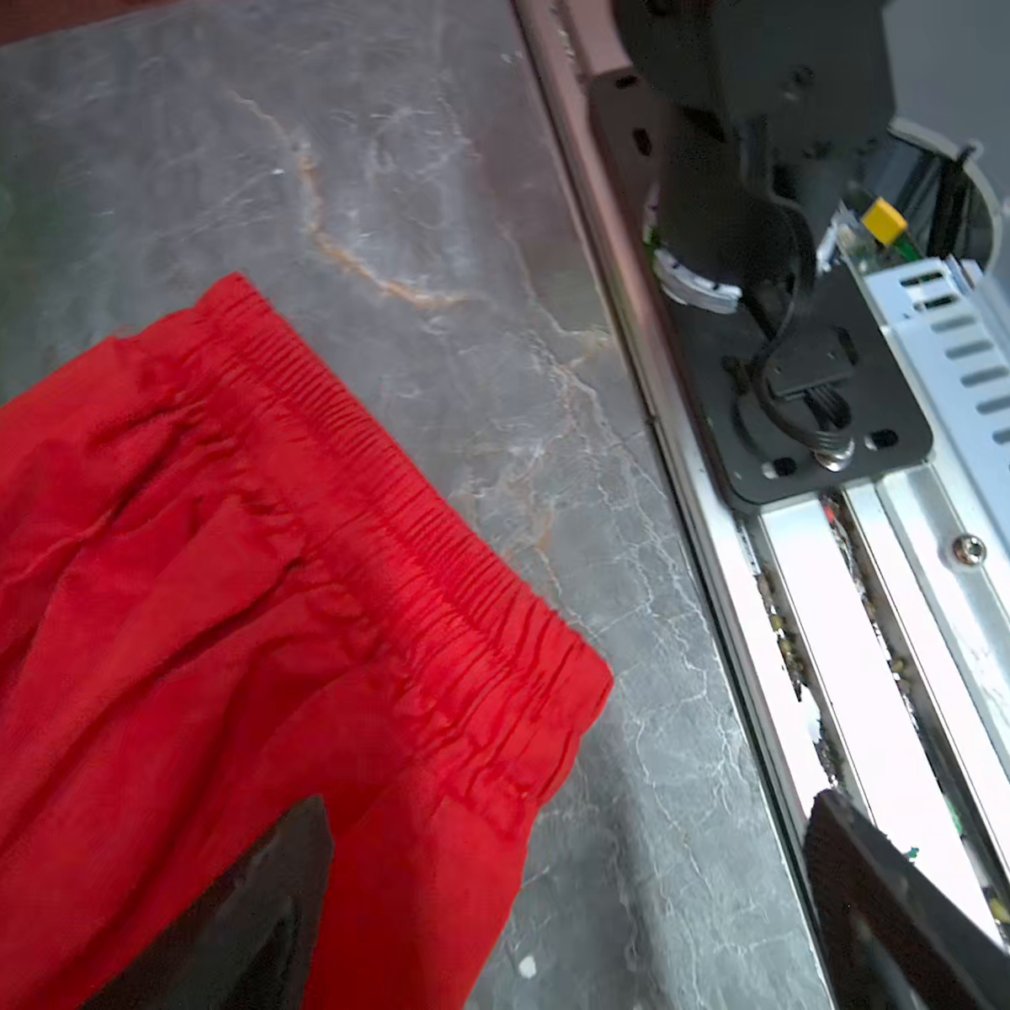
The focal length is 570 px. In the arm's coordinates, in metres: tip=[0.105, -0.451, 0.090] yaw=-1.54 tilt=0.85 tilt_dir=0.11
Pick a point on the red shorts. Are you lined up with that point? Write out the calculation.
Red shorts: at (171, 615)
Going straight down, the gripper lands at: (587, 792)
Error right in the picture ≈ -0.113 m
Error up in the picture ≈ 0.045 m
Picture right, in the arm's axes = (cos(yaw), sin(yaw)) = (cos(-1.54), sin(-1.54)) = (0.031, -1.000)
Picture up, in the arm's axes = (-sin(yaw), cos(yaw)) = (1.000, 0.031)
Move = error right × picture right + error up × picture up = -0.113 × (0.031, -1.000) + 0.045 × (1.000, 0.031) = (0.041, 0.114) m
Target = tip + move = (0.105, -0.451) + (0.041, 0.114) = (0.146, -0.337) m
Length of the move = √(0.041² + 0.114²) = 0.121 m
Lined up (within 0.02 m)? 0.121 ≥ 0.02, so no
